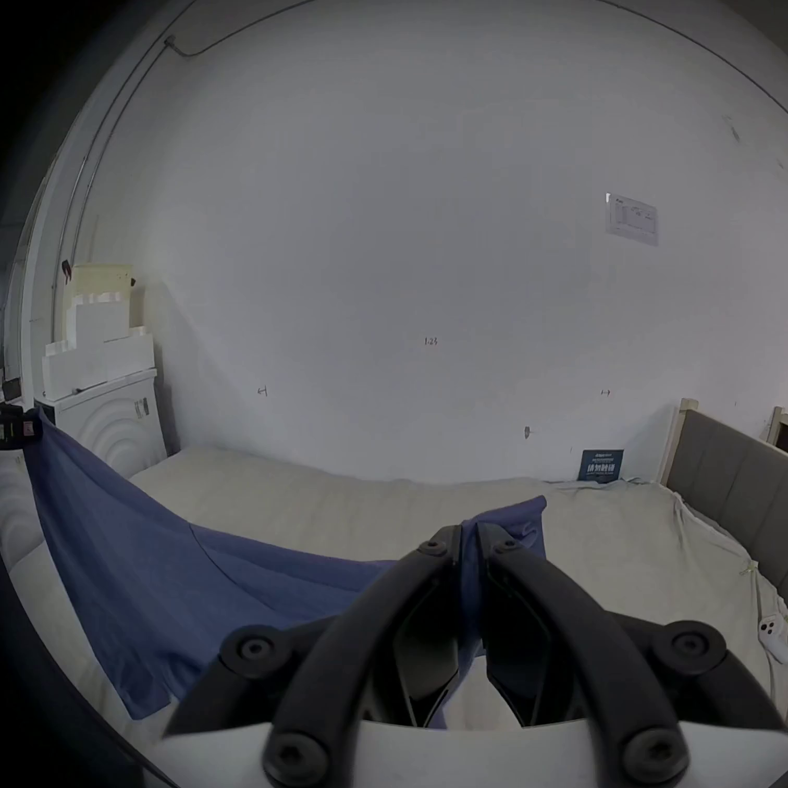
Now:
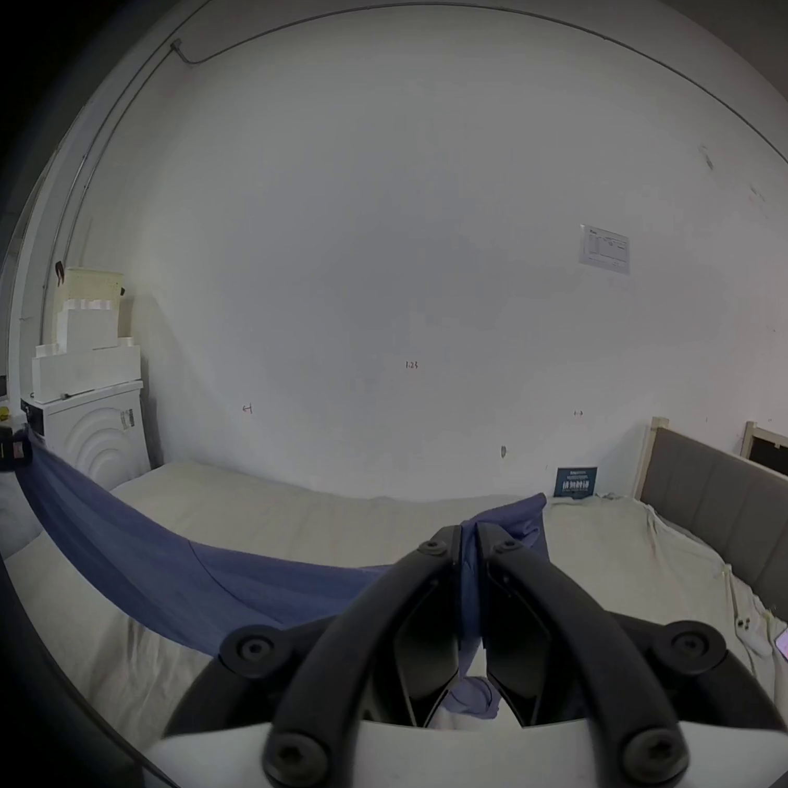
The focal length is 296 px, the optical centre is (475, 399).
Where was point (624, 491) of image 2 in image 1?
[650, 475]
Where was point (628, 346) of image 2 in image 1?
[657, 323]
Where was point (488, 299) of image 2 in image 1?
[509, 272]
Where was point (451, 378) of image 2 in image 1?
[472, 355]
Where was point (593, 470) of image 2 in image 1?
[619, 453]
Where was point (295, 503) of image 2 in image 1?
[311, 487]
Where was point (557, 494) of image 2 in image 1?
[581, 477]
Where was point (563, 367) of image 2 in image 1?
[590, 344]
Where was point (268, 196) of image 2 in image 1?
[275, 176]
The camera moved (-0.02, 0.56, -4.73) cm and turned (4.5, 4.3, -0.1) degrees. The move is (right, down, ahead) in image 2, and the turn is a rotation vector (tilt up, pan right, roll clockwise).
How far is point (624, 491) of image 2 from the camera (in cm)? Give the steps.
Match in image 1: (650, 475)
Lens distortion: too large to triangulate
Depth by eye ≈ 113.8 cm
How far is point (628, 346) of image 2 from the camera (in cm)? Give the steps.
Match in image 1: (657, 323)
Lens distortion: too large to triangulate
Depth by eye ≈ 103.8 cm
